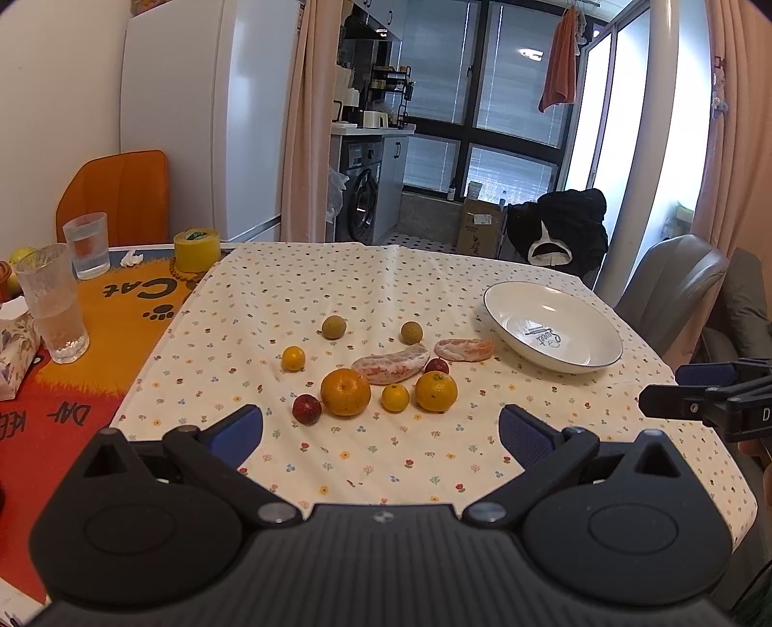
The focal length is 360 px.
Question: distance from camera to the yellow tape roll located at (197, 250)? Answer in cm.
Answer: 49.8 centimeters

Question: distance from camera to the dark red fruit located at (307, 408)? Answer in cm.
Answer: 28.9 centimeters

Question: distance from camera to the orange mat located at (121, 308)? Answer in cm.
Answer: 40.5 centimeters

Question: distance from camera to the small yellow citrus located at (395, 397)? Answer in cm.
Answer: 31.6 centimeters

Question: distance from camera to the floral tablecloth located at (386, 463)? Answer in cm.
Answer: 27.2 centimeters

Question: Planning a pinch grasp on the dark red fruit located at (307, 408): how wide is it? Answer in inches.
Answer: 1.0 inches

